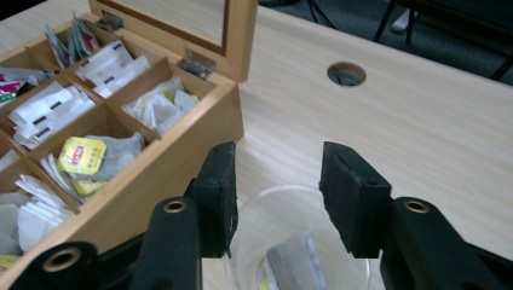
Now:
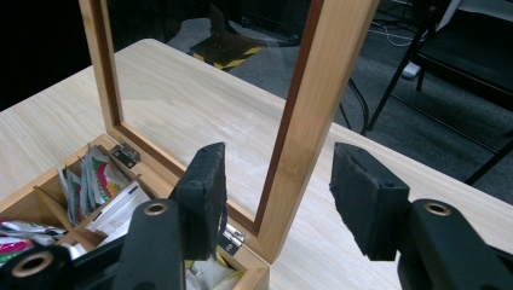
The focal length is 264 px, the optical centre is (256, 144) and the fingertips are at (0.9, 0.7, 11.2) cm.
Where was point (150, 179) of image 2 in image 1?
[132, 37]
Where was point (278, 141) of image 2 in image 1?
out of view
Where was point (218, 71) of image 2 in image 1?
out of view
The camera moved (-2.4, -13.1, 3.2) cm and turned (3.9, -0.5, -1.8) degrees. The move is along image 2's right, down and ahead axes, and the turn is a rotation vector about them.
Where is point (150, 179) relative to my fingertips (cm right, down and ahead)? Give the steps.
Same point in image 1: (132, 37)
Lens distortion: small
Without the rotation = (132, 37) rotated by (-3.9, 0.5, 1.8) degrees = (141, 54)
Disparity in y = 54 − 179 = -125 px
Pixels from centre = 54 − 144 = -90 px
Depth = (focal length × move down − pixels from centre × move ahead) / disparity = (264 × (-13.1) − (-90) × 3.2) / (-125) = (-3458.4 − (-288)) / (-125) = -3170.4 / (-125) = 25.4 cm
Right of the camera = (x − centre x) × depth / focal length = (150 − 256) × 25.4 / 264 = -10.2 cm
Down from the camera = (y − centre y) × depth / focal length = (179 − 144) × 25.4 / 264 = 3.4 cm
From the fingertips = (right, down, depth) − fingertips = (-10.2, 3.4, 25.4) − (0.9, 0.7, 11.2) = (-11.1, 2.7, 14.2) cm
Is that point where the fingertips would close? no
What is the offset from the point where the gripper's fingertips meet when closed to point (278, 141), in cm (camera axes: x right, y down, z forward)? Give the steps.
Same point in image 1: out of view, so can't triangulate
Depth by eye ≈ 14.9 cm
Right of the camera = (x − centre x) × depth / focal length = (278 − 256) × 14.9 / 264 = 1.2 cm
Down from the camera = (y − centre y) × depth / focal length = (141 − 144) × 14.9 / 264 = -0.2 cm
From the fingertips = (right, down, depth) − fingertips = (1.2, -0.2, 14.9) − (0.9, 0.7, 11.2) = (0.3, -0.9, 3.7) cm
Is that point where the fingertips would close? no
